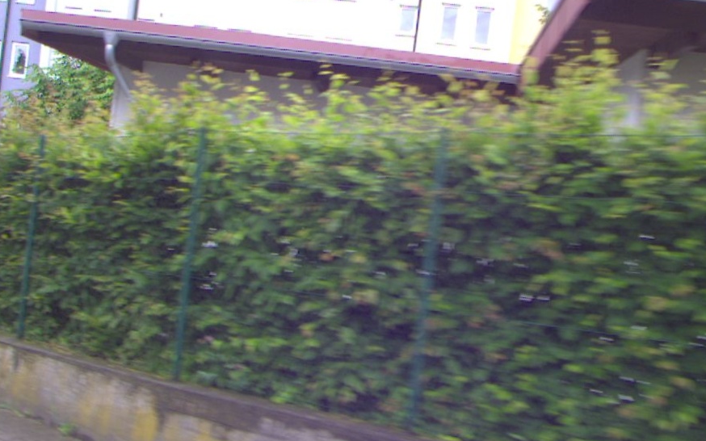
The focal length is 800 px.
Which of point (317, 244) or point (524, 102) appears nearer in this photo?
point (524, 102)

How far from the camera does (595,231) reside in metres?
4.05

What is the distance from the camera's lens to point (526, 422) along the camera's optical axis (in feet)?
13.3

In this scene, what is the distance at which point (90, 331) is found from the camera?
6.14 meters

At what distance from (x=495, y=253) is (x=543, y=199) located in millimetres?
382

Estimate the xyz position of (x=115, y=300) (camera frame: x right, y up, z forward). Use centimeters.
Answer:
(-178, -59, 603)

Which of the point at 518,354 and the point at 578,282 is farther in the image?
the point at 518,354

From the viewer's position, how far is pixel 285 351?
4.90 meters

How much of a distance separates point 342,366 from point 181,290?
1.36 metres

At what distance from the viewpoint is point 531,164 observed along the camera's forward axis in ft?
14.2

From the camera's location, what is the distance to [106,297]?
6269 mm

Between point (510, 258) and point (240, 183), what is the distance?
1.93 metres

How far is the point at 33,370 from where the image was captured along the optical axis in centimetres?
591

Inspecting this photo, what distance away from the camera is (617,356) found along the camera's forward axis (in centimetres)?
386

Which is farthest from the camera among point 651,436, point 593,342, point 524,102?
point 524,102

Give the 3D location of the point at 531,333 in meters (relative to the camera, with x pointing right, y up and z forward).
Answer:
(0.94, -0.58, 4.14)

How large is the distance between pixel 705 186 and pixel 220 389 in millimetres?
3229

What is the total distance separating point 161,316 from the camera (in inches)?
219

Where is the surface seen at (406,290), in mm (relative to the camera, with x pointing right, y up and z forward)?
(309, -387, 4518)

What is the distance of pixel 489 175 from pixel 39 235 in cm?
437

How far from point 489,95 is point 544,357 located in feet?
4.37

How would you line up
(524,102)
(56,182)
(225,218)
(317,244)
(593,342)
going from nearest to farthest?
(593,342) < (524,102) < (317,244) < (225,218) < (56,182)

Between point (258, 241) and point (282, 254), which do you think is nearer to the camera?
point (258, 241)
